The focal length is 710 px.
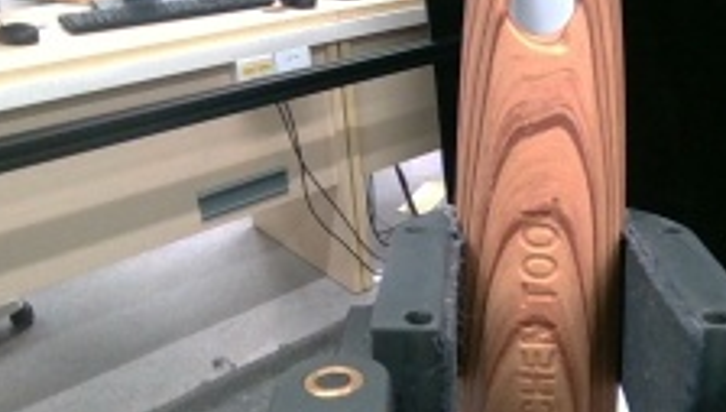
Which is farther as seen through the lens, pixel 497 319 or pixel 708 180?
pixel 708 180

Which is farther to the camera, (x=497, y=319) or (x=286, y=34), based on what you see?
(x=286, y=34)

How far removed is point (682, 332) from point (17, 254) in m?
1.51

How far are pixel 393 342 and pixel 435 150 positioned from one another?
71.56 inches

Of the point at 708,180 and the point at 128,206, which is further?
the point at 128,206

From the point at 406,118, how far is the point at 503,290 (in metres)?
1.71

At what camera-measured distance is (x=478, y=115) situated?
99 millimetres

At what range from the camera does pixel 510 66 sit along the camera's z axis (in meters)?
0.10

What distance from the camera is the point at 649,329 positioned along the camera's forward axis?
3.32 inches

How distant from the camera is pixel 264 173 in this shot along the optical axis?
1.64 meters

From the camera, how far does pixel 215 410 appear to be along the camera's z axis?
1564mm

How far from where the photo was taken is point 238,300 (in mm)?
1944

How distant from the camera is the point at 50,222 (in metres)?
1.43

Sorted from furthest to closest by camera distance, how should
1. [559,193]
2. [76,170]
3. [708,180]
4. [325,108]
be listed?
[325,108]
[76,170]
[708,180]
[559,193]

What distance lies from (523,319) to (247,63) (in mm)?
1443

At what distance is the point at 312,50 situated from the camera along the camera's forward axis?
61.19 inches

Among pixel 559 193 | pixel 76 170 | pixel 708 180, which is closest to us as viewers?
pixel 559 193

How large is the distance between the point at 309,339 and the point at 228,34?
28.92 inches

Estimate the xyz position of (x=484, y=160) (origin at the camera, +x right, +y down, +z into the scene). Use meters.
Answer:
(0.017, -0.006, 0.098)

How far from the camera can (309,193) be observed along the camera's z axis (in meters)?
1.73

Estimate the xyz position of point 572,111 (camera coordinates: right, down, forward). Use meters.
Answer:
(0.028, -0.013, 0.093)

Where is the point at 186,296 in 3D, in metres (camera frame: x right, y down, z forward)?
(-0.468, 0.247, 1.981)
